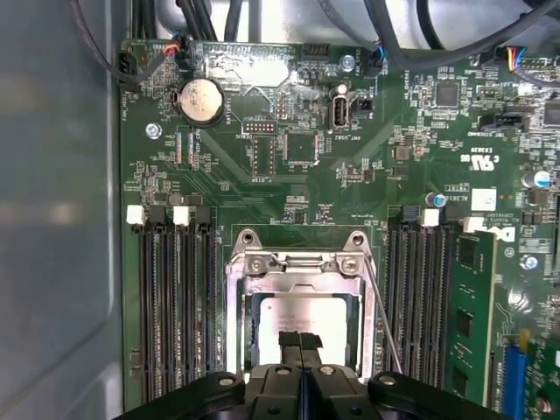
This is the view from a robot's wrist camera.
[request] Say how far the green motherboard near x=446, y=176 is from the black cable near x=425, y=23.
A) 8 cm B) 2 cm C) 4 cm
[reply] A
